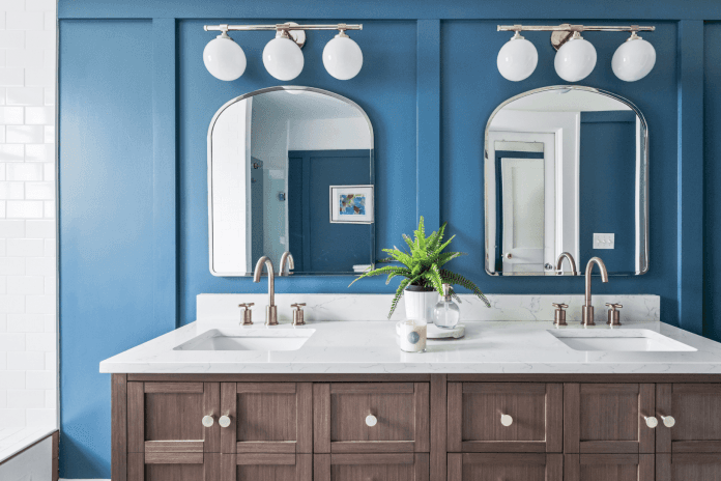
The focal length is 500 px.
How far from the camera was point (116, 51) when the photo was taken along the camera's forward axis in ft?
7.63

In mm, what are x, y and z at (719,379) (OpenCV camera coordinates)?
(1125, 436, 1471)

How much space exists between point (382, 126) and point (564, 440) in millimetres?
1429

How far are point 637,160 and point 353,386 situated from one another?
1555 mm

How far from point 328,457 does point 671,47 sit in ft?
7.15

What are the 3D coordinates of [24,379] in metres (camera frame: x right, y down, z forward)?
(-1.45, 0.61, 2.35)

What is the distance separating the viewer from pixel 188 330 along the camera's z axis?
2.17 meters

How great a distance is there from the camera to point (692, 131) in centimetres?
205

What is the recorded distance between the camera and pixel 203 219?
2.32 metres

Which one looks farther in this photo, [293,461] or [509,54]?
[509,54]

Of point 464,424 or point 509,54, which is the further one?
point 509,54

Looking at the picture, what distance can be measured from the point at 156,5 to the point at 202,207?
2.93ft

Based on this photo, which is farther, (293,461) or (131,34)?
(131,34)

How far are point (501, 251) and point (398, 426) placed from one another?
0.93 metres

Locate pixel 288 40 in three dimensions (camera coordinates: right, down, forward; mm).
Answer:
(-287, -824, 2108)

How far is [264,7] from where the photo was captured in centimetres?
223

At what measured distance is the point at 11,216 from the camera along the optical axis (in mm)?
2358

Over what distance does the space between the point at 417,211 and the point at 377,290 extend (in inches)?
15.5

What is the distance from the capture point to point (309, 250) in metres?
2.25

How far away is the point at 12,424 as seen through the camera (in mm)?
2366

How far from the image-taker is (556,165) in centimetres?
211
